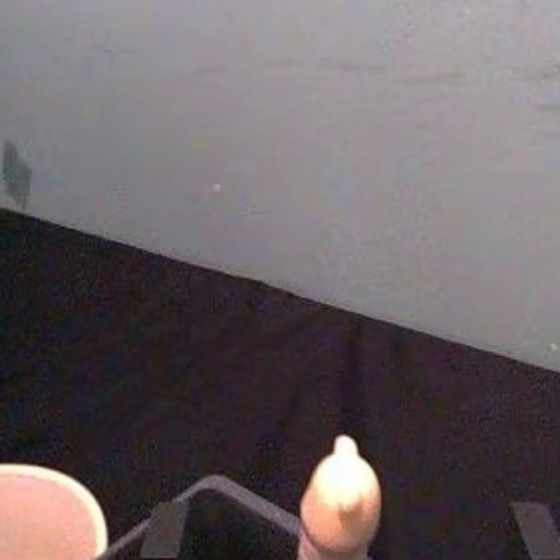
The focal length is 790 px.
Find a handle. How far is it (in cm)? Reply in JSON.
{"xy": [340, 523], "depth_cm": 16.6}
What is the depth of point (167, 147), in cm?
65.4
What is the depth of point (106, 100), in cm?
68.5
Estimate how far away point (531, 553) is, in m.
0.147
